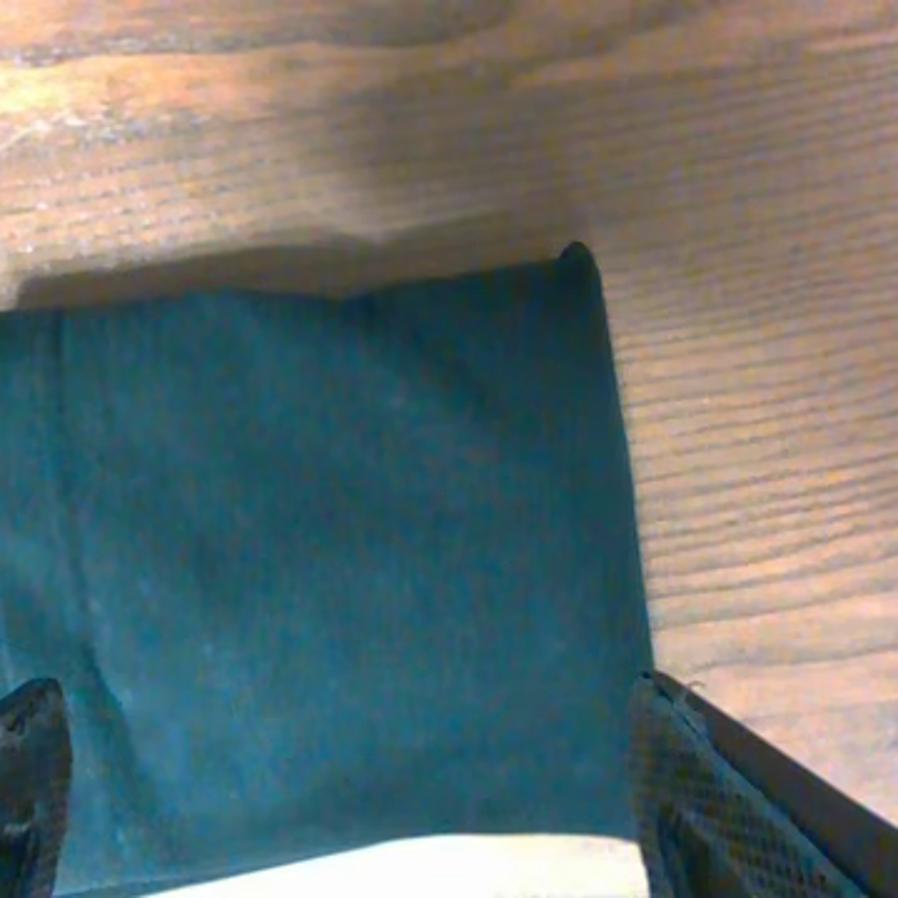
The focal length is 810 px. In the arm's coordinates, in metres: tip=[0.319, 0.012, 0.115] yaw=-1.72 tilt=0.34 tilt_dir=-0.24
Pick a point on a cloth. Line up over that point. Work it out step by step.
Cloth: at (253, 510)
Going straight down, the gripper lands at: (330, 551)
Gap right in the picture ≈ -0.019 m
Gap up in the picture ≈ 0.010 m
Picture right, in the arm's axes = (cos(yaw), sin(yaw)) = (cos(-1.72), sin(-1.72)) = (-0.149, -0.989)
Picture up, in the arm's axes = (-sin(yaw), cos(yaw)) = (0.989, -0.149)
Move = gap right × picture right + gap up × picture up = -0.019 × (-0.149, -0.989) + 0.010 × (0.989, -0.149) = (0.013, 0.017) m
Goal = tip + move = (0.319, 0.012) + (0.013, 0.017) = (0.332, 0.029) m
Length of the move = √(0.013² + 0.017²) = 0.021 m
Lined up already (within 0.02 m)? 0.021 ≥ 0.02, so no
